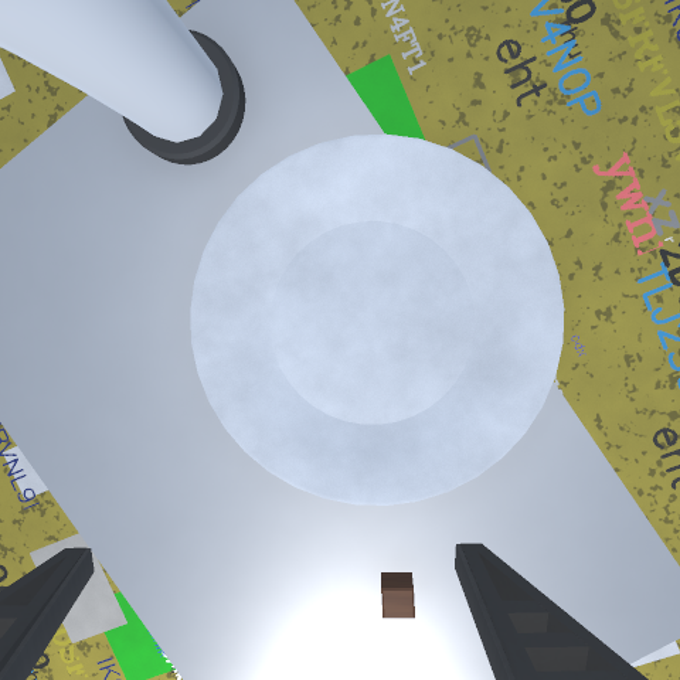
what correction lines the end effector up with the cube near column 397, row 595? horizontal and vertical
6.4cm right and 21.6cm down to line up with the cube near column 397, row 595.
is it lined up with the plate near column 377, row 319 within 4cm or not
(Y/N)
N
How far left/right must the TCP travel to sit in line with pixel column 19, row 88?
Probably 22.8cm left.
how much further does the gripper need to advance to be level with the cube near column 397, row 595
About 23.8cm, forward only.
